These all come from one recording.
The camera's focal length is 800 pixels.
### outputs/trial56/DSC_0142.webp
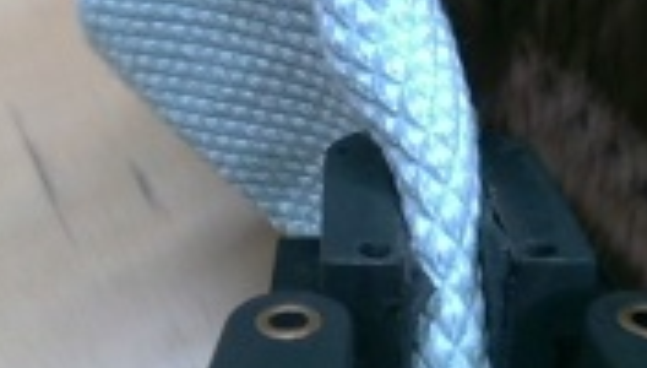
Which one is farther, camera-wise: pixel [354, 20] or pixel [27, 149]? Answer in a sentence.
Between pixel [27, 149] and pixel [354, 20], the one that lies farther from the camera is pixel [27, 149].
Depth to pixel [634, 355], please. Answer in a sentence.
From the viewpoint of this photo, pixel [634, 355] is 6.8 centimeters away.
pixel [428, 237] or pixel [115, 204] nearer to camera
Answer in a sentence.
Of the two, pixel [428, 237] and pixel [115, 204], the one nearest the camera is pixel [428, 237].
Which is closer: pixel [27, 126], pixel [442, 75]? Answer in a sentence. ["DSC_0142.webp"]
Of the two, pixel [27, 126] and pixel [442, 75], the one nearest the camera is pixel [442, 75].
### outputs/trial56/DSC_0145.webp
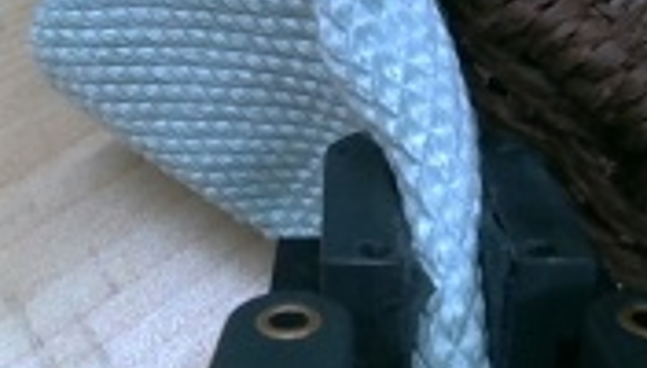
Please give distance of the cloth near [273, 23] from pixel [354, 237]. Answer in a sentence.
The actual distance between the cloth near [273, 23] and pixel [354, 237] is close to 3.7 centimeters.
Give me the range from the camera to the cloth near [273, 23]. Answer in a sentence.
The camera is separated from the cloth near [273, 23] by 10.5 centimeters.
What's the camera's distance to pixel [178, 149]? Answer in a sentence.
Pixel [178, 149] is at a depth of 12.9 centimeters.
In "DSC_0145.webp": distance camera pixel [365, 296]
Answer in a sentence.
The distance from the camera to pixel [365, 296] is 7.8 centimeters.
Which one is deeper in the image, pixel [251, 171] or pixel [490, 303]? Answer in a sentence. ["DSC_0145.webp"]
Comparing pixel [251, 171] and pixel [490, 303], the more distant object is pixel [251, 171].
